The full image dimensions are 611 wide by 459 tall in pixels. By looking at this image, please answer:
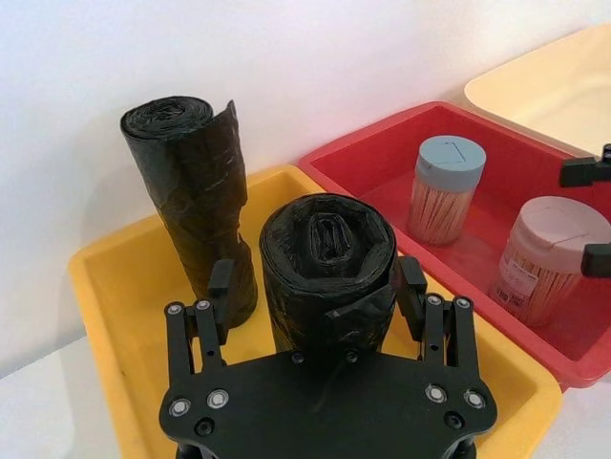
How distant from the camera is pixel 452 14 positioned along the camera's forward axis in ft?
1.128

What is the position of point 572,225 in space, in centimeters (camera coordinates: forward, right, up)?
(21.9, 15.6, -0.1)

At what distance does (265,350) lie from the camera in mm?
256

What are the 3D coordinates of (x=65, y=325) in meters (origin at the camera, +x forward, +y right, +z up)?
(0.278, -0.180, -0.076)

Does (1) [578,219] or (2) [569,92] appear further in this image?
(2) [569,92]

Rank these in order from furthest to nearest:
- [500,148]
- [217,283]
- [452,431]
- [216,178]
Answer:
[500,148]
[216,178]
[217,283]
[452,431]

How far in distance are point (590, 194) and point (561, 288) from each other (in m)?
0.105

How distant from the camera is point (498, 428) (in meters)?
0.156

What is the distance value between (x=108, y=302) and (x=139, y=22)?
0.579 feet

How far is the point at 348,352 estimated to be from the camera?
12.0 centimetres

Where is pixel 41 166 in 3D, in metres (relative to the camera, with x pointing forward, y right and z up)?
(0.219, -0.156, 0.033)

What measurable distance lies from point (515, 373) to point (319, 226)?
0.400 feet

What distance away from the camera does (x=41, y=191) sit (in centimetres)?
22.5

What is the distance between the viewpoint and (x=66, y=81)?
0.208 m

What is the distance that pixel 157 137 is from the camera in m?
0.170

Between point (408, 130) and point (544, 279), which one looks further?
point (408, 130)

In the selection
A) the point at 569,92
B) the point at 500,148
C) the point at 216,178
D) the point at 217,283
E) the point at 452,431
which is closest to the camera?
the point at 452,431

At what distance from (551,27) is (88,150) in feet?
1.685

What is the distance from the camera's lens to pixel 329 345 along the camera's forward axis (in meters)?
0.124

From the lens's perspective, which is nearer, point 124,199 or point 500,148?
point 124,199

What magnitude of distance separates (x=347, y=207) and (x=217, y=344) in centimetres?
6.8

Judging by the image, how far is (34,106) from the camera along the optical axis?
0.204 m

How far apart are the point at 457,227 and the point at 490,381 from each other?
0.499 feet
